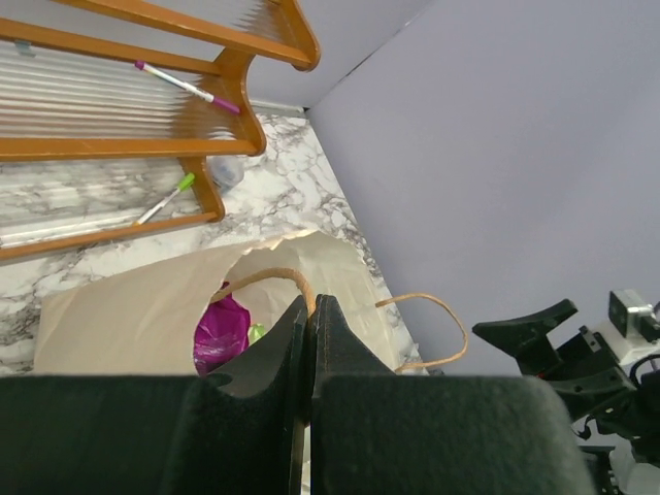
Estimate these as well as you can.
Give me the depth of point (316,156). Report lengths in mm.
978
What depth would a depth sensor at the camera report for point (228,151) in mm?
521
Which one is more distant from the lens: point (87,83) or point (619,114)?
point (619,114)
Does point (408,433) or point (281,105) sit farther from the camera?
point (281,105)
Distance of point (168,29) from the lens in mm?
336
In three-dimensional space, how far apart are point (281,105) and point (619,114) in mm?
683
